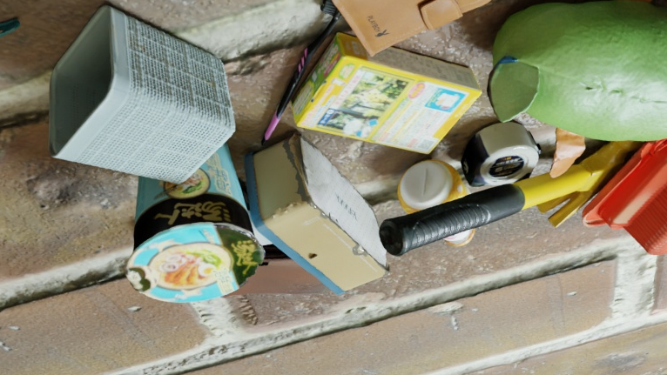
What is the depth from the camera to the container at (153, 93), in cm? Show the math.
Opposite edges: (48, 109), (233, 111)
Real span across the view ≈ 13.9 cm
Span in pixels = sqrt((233 - 48)^2 + (111 - 109)^2) = 185 px
Focal length ≈ 800 px
Depth = focal length * real span / span in pixels = 800 * 13.9 / 185 = 60.1 cm
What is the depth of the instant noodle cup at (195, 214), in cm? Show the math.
Opposite edges: (146, 177), (190, 302)
Real span across the view ≈ 11.1 cm
Span in pixels = sqrt((190 - 146)^2 + (302 - 177)^2) = 133 px
Depth = focal length * real span / span in pixels = 800 * 11.1 / 133 = 66.8 cm
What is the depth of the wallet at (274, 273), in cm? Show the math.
Opposite edges: (235, 291), (325, 290)
Real span across the view ≈ 9.5 cm
Span in pixels = sqrt((325 - 235)^2 + (291 - 290)^2) = 90 px
Depth = focal length * real span / span in pixels = 800 * 9.5 / 90 = 84.4 cm
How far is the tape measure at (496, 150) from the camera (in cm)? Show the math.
Opposite edges: (462, 153), (540, 153)
Real span across the view ≈ 7.4 cm
Span in pixels = 540 - 462 = 78 px
Depth = focal length * real span / span in pixels = 800 * 7.4 / 78 = 75.9 cm
